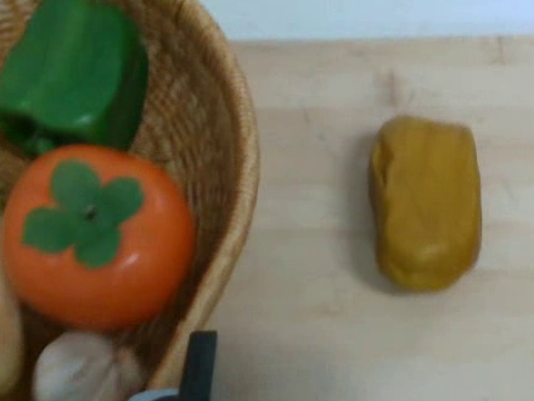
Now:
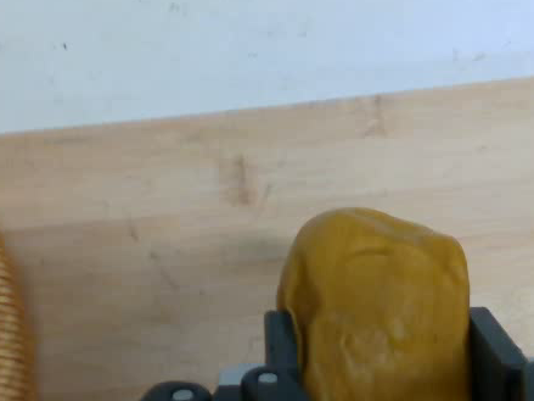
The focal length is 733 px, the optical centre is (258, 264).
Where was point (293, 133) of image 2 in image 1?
[434, 57]
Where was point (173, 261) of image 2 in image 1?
[335, 141]
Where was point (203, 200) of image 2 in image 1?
[361, 100]
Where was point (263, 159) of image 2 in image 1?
[409, 74]
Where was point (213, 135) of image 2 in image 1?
[372, 54]
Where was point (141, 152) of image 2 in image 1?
[316, 61]
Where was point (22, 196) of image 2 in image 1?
hidden
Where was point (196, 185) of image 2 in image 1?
[356, 89]
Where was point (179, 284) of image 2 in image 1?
[338, 158]
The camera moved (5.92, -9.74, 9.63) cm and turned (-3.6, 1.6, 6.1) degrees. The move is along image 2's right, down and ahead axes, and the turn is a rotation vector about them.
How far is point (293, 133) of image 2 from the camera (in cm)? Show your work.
In image 1: (434, 57)
Lens distortion: small
Without the rotation = (434, 57) rotated by (3.6, -1.6, -6.1) degrees = (390, -9)
Shift in y = -9 - 133 = -142 px
Pixels from centre = -9 - 264 = -273 px
Depth = (focal length × move down - pixels from centre × move ahead) / shift = (733 × (-9.74) - (-273) × 9.63) / (-142) = (-7139.42 - (-2628.99)) / (-142) = -4510.43 / (-142) = 31.8 cm
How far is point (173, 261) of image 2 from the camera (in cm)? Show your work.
In image 1: (335, 141)
Lens distortion: small
Without the rotation = (335, 141) rotated by (3.6, -1.6, -6.1) degrees = (299, 87)
Shift in y = 87 - 261 = -174 px
Pixels from centre = 87 - 264 = -177 px
Depth = (focal length × move down - pixels from centre × move ahead) / shift = (733 × (-9.74) - (-177) × 9.63) / (-174) = (-7139.42 - (-1704.51)) / (-174) = -5434.91 / (-174) = 31.2 cm
